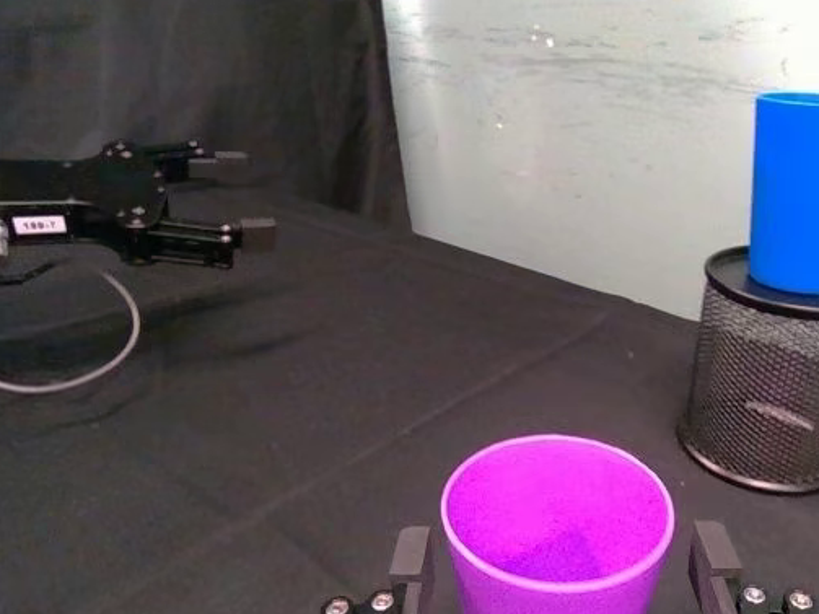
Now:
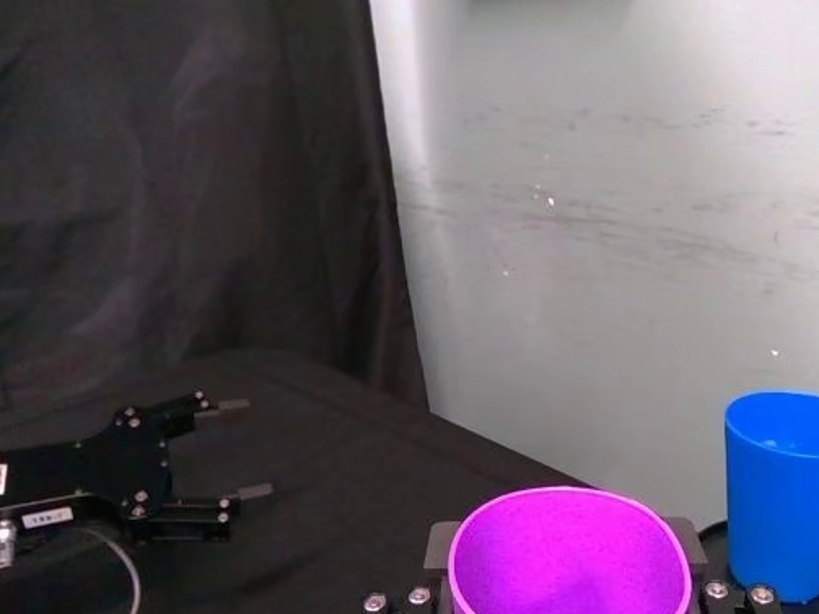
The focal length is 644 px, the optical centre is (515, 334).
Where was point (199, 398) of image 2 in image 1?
[193, 146]
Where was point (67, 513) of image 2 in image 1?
[60, 224]
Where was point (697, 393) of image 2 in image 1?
[693, 240]
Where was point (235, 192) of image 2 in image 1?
[216, 12]
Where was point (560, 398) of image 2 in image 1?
[552, 256]
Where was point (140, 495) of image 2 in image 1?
[137, 210]
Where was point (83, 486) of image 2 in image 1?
[76, 195]
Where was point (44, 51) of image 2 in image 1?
out of view
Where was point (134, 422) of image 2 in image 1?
[126, 154]
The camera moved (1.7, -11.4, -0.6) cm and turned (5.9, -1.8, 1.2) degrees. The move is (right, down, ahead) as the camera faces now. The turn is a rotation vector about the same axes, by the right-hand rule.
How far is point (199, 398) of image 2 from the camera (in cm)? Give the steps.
Match in image 1: (193, 146)
Lens distortion: small
Without the rotation = (193, 146) rotated by (-5.9, 1.8, -1.2) degrees = (222, 225)
Parallax in y = 225 − 398 = -173 px
Pixels from centre = 225 − 334 = -109 px
Depth = (focal length × move down − pixels from centre × move ahead) ÷ parallax = (644 × (-11.4) − (-109) × (-0.6)) ÷ (-173) = (-7341.6 − 65.4) ÷ (-173) = -7407 ÷ (-173) = 42.8 cm
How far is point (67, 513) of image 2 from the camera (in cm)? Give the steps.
Match in image 1: (60, 224)
Lens distortion: small
Without the rotation = (60, 224) rotated by (-5.9, 1.8, -1.2) degrees = (93, 302)
Parallax in y = 302 − 513 = -211 px
Pixels from centre = 302 − 334 = -32 px
Depth = (focal length × move down − pixels from centre × move ahead) ÷ parallax = (644 × (-11.4) − (-32) × (-0.6)) ÷ (-211) = (-7341.6 − 19.2) ÷ (-211) = -7360.8 ÷ (-211) = 34.9 cm
